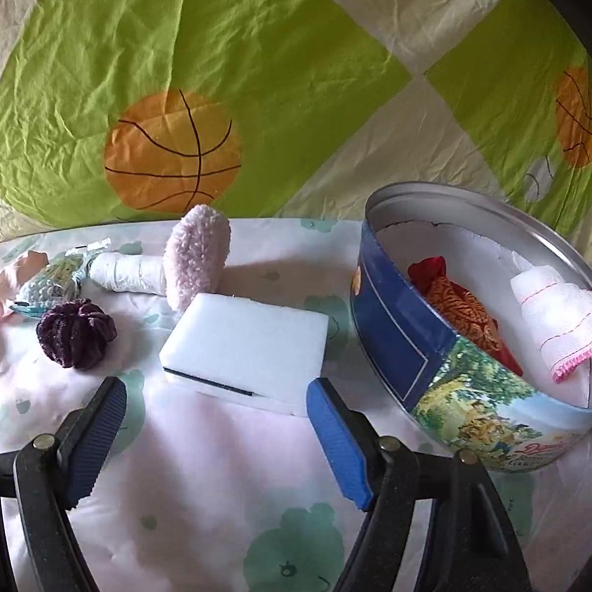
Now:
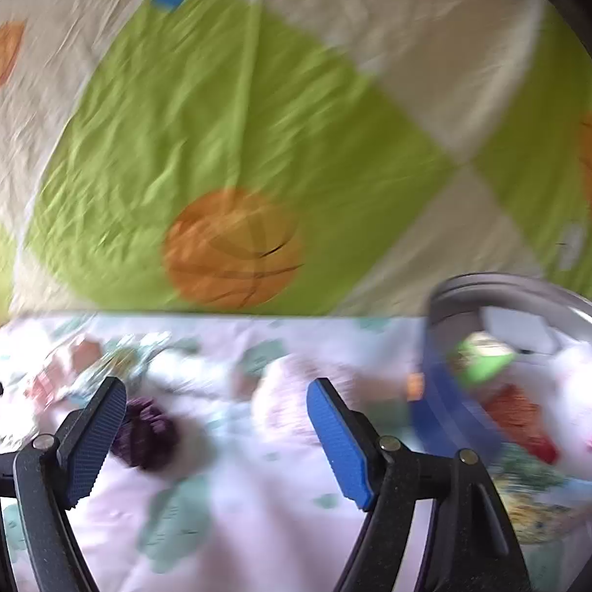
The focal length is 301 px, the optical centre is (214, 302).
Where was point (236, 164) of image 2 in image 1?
[173, 67]
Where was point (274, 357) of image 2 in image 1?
hidden
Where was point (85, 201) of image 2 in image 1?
[30, 119]
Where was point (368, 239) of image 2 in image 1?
[312, 139]
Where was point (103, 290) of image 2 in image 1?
[51, 204]
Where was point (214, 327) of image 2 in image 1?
[157, 231]
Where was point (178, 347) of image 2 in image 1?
[121, 251]
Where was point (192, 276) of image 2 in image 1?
[133, 180]
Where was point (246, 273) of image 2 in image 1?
[186, 173]
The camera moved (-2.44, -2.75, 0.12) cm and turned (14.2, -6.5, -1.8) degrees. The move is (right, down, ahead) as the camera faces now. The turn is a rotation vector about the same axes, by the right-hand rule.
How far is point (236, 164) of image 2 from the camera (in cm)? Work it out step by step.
Match in image 1: (173, 67)
Lens distortion: too large to triangulate
Depth: about 24.8 cm
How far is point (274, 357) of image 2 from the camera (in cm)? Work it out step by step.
Match in image 1: hidden, so can't triangulate
Depth: about 28.6 cm
